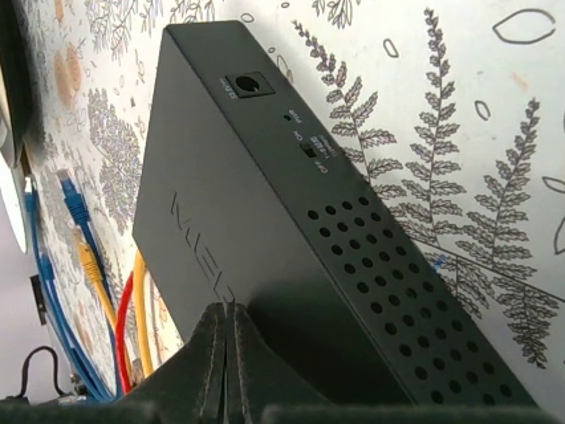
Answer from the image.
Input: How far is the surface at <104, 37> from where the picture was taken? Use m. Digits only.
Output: 0.268
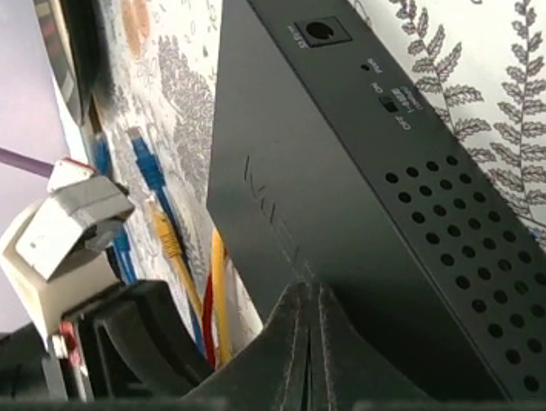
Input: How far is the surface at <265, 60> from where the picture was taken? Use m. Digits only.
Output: 0.143
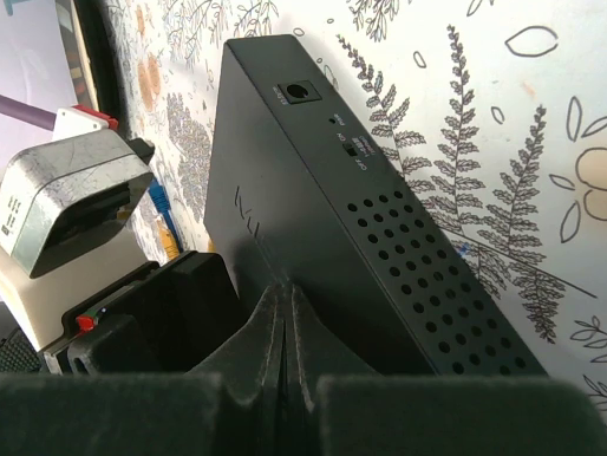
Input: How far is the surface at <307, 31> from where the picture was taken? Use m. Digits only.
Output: 0.151
